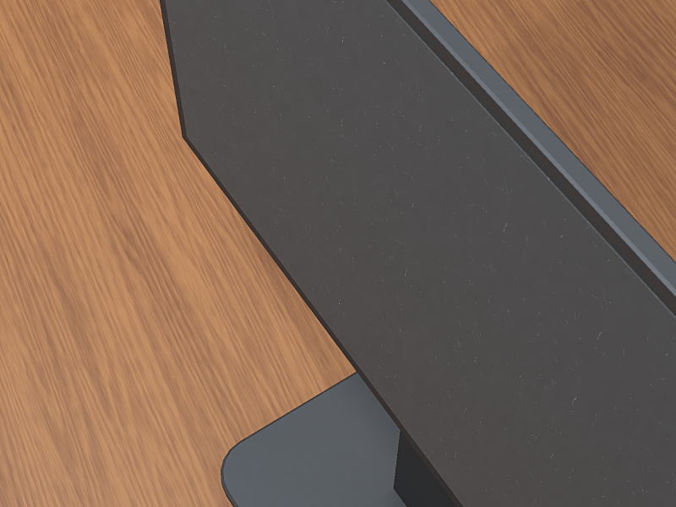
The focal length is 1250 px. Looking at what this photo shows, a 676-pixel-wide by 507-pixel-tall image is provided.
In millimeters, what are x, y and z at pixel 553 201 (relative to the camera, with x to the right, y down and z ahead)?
(69, -17, 402)

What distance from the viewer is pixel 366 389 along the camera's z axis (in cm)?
83.4

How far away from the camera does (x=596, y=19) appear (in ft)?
3.350

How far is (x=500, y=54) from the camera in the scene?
1001 millimetres

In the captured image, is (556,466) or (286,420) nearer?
(556,466)

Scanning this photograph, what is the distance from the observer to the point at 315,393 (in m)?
0.843

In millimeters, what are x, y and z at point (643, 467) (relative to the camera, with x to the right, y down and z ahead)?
(108, 75, 440)

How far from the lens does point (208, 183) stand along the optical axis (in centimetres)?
93.3

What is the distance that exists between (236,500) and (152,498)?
0.183 ft

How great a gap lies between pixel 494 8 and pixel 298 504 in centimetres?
45.6

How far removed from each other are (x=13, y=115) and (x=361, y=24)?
565 millimetres

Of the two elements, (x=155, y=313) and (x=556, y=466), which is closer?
(x=556, y=466)

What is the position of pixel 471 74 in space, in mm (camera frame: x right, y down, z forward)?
(44, -59, 409)

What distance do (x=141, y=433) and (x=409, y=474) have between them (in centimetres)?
19.1

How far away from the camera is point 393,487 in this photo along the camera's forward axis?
2.618 feet

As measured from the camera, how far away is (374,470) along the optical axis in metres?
0.804

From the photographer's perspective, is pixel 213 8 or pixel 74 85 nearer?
pixel 213 8

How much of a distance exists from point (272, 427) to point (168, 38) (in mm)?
268

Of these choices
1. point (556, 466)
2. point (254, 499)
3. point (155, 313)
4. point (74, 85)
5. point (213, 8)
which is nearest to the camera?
point (556, 466)

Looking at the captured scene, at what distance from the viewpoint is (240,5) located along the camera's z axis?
0.570 m

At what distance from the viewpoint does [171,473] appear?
0.813 meters

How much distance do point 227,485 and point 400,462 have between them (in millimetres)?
120

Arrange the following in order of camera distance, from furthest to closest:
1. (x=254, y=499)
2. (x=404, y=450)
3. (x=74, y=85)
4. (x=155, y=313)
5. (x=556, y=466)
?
(x=74, y=85), (x=155, y=313), (x=254, y=499), (x=404, y=450), (x=556, y=466)
